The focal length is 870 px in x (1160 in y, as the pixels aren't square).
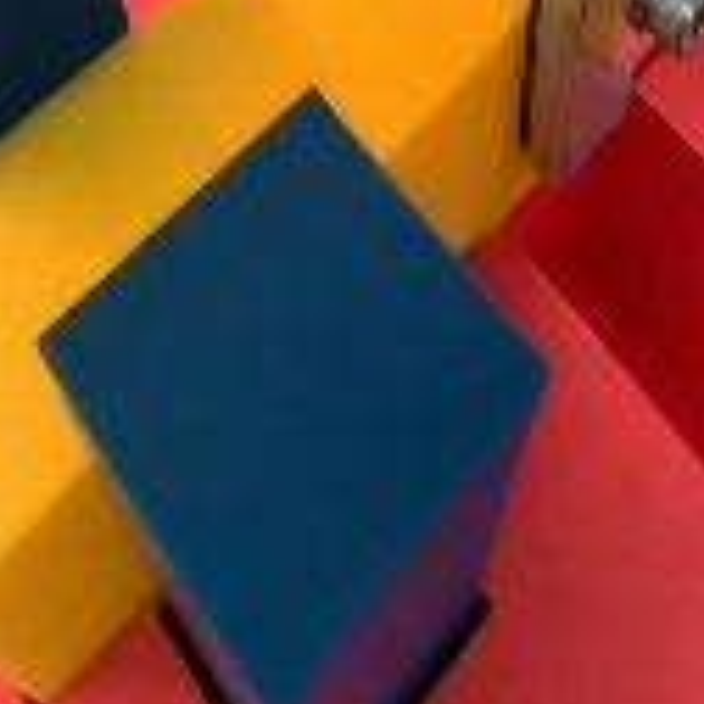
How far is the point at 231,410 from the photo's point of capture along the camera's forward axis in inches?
2.74

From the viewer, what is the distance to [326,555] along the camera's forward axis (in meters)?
0.07

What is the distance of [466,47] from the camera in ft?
0.37

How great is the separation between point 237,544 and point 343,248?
2.0 cm

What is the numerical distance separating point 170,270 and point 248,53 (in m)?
0.05

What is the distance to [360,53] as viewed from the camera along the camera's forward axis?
0.11 metres

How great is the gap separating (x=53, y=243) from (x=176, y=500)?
0.05 metres

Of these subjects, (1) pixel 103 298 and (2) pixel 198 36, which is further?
(2) pixel 198 36

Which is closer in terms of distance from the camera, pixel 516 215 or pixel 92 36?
pixel 92 36

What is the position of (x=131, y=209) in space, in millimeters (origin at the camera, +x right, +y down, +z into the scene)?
(-26, -13, 106)

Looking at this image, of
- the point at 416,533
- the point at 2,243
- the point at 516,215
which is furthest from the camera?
the point at 516,215

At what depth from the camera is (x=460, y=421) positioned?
2.71 inches

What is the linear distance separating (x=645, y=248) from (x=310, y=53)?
0.09m

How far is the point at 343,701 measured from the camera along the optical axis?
7.7cm

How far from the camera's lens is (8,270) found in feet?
0.34

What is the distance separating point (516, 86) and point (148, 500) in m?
0.08

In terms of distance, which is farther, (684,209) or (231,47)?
(684,209)

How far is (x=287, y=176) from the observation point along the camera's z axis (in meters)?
0.08

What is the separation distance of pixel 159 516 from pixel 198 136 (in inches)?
2.04

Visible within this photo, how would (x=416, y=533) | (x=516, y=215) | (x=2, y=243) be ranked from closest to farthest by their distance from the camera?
(x=416, y=533) → (x=2, y=243) → (x=516, y=215)

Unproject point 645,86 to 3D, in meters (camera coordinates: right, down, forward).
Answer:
(0.053, -0.036, 0.150)

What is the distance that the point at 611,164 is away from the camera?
0.539ft

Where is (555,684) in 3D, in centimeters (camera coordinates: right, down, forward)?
(2.7, 3.2, 11.7)
